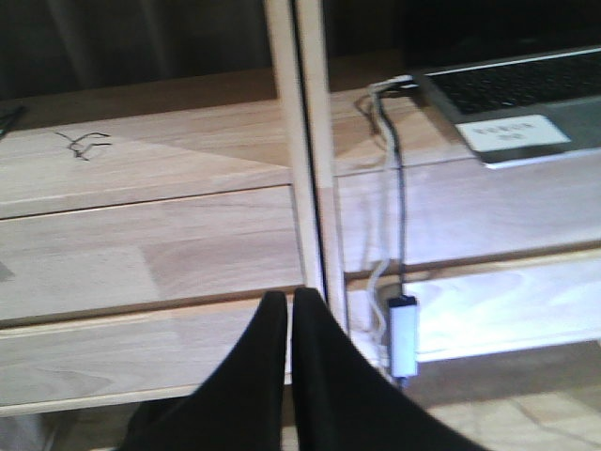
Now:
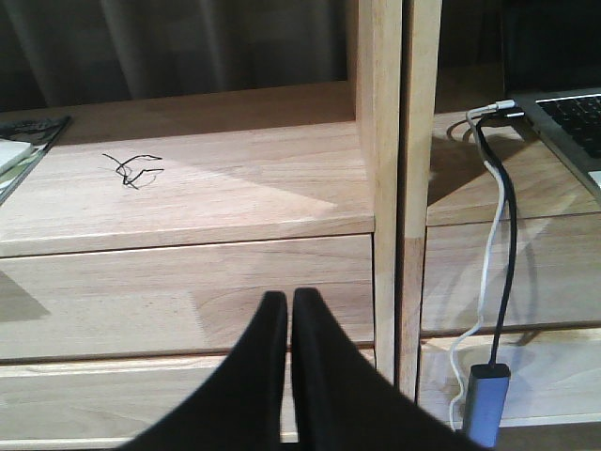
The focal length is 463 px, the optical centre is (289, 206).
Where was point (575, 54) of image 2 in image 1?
[461, 34]
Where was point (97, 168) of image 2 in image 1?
[51, 146]
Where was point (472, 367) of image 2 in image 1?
[389, 302]
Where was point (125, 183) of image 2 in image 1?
[77, 156]
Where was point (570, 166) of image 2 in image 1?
[447, 123]
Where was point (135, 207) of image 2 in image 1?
[86, 175]
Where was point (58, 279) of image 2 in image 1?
[20, 241]
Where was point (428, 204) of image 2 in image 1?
[335, 158]
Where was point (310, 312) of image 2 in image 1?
on the gripper
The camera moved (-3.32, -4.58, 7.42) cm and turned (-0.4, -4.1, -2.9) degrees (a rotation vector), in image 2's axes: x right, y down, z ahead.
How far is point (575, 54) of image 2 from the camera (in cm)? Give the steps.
In image 1: (461, 34)
Lens distortion: small
Without the rotation = (461, 34) rotated by (0.4, 4.1, 2.9) degrees = (509, 35)
Shift in x = 509 - 575 = -66 px
Pixels from centre = 509 - 289 = 220 px
Depth = (focal length * move right - pixels from centre * move ahead) / shift = (463 * (-3.32) - 220 * 7.42) / (-66) = (-1537.16 - 1632.4) / (-66) = -3169.56 / (-66) = 48.0 cm
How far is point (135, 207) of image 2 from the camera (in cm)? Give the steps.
In image 1: (86, 175)
Lens distortion: small
Without the rotation = (86, 175) rotated by (0.4, 4.1, 2.9) degrees = (126, 164)
Shift in y = 164 - 207 = -43 px
Pixels from centre = 164 - 206 = -42 px
Depth = (focal length * move down - pixels from centre * move ahead) / shift = (463 * (-4.58) - (-42) * 7.42) / (-43) = (-2120.54 - (-311.64)) / (-43) = -1808.9 / (-43) = 42.1 cm
